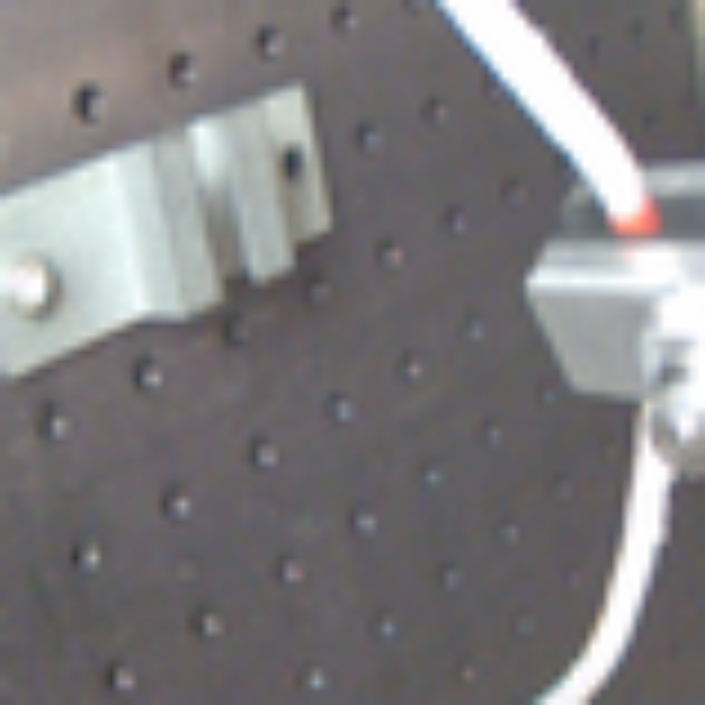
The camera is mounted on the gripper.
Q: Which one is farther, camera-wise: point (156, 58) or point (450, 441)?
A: point (450, 441)
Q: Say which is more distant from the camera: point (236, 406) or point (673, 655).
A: point (673, 655)
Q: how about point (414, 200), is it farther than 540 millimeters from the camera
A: nope
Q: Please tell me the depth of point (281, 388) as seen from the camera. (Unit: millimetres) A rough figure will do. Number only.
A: 234
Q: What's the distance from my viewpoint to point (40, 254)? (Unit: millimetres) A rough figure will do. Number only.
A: 195
